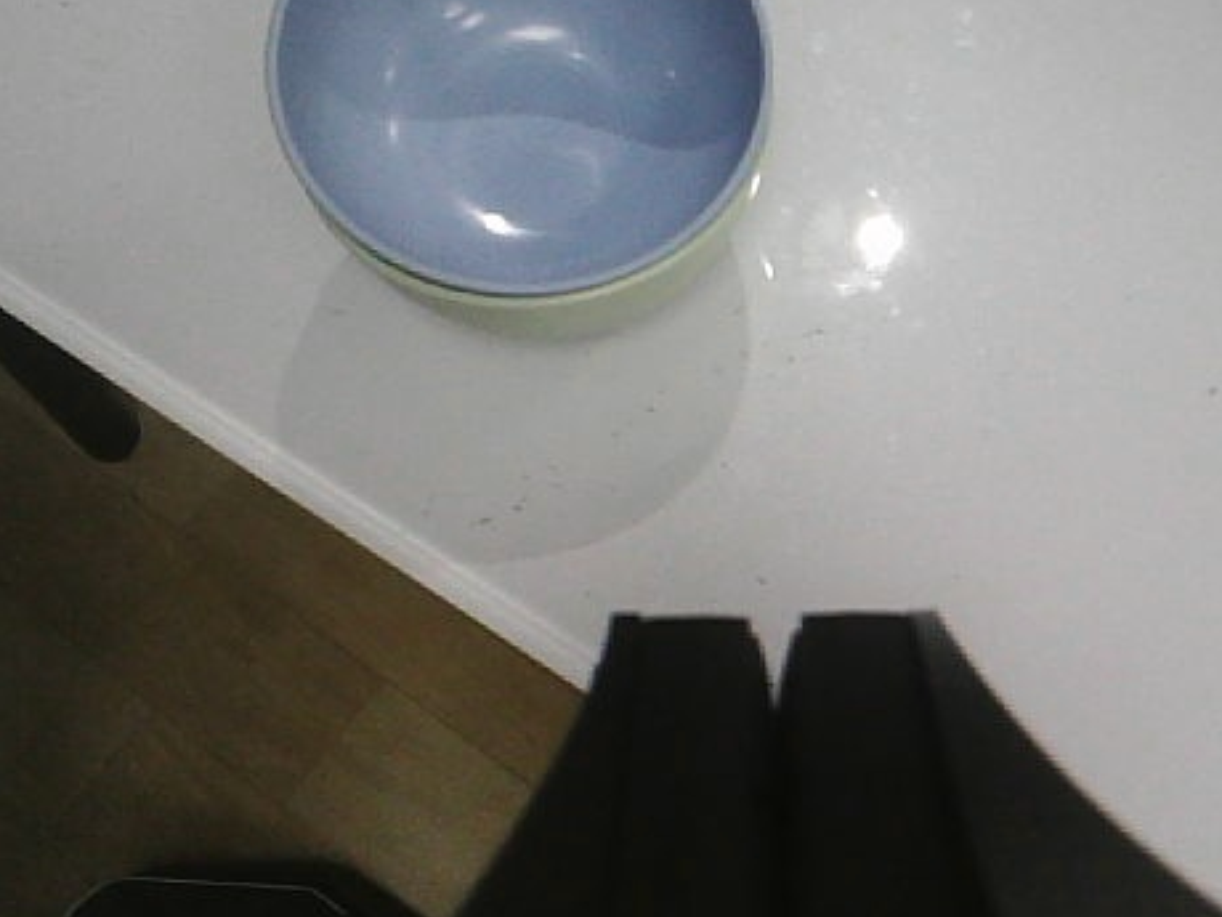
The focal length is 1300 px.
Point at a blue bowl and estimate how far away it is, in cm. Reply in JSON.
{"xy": [522, 43], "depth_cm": 42.1}
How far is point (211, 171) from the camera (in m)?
0.432
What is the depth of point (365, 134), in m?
0.396
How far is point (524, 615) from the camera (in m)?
0.363
